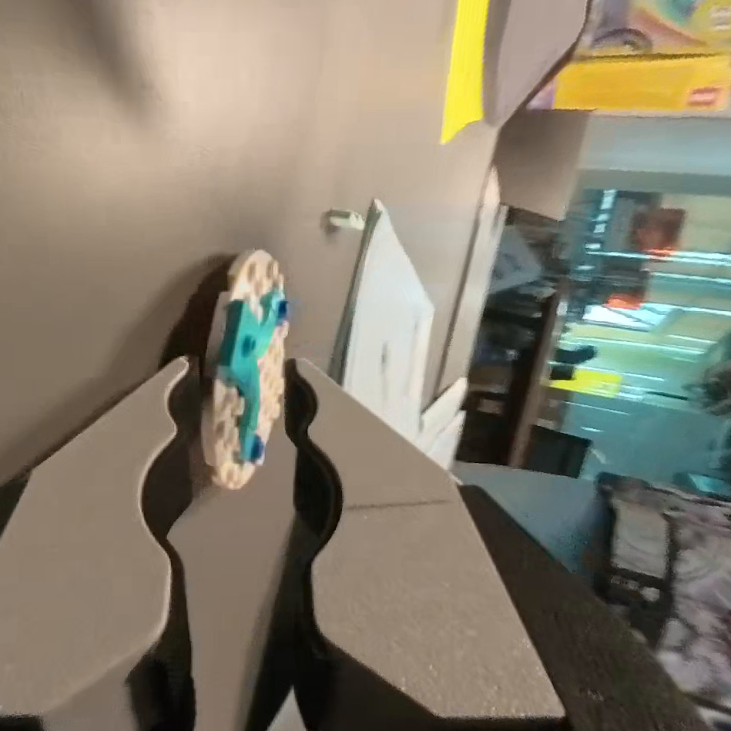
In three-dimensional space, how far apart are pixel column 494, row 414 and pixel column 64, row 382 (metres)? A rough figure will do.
3.25 metres

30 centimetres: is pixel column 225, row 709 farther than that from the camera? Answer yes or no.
no

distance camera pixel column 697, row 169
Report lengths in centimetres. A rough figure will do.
518 centimetres

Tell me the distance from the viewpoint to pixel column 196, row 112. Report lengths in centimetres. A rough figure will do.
14 centimetres

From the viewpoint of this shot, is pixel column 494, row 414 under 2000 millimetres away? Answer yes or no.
no

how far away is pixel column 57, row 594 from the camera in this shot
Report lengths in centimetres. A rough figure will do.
7 centimetres

